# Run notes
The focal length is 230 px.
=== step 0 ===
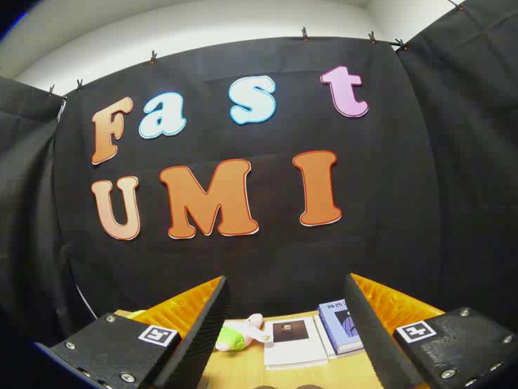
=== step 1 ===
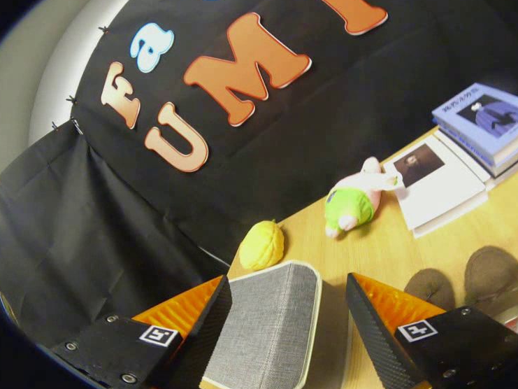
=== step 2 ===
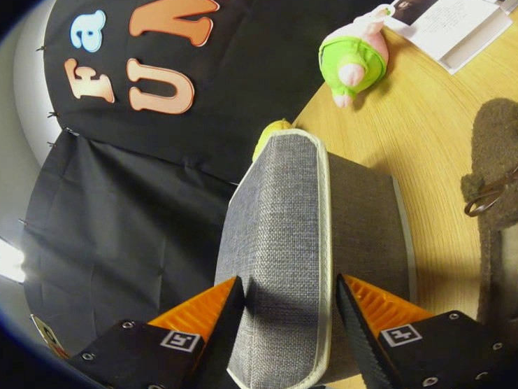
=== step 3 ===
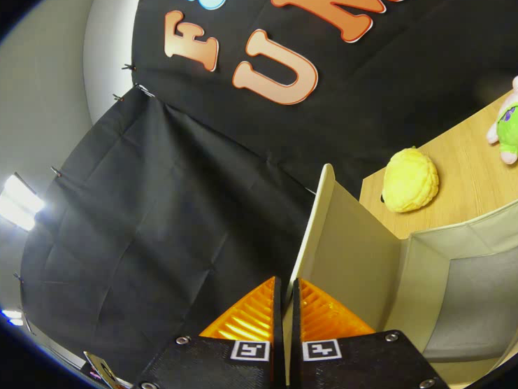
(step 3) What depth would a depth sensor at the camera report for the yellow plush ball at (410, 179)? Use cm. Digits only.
44.0
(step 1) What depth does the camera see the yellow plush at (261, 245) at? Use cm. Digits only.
64.0
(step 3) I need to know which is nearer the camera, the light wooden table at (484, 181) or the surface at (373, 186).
light wooden table at (484, 181)
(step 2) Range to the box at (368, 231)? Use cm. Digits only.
19.5
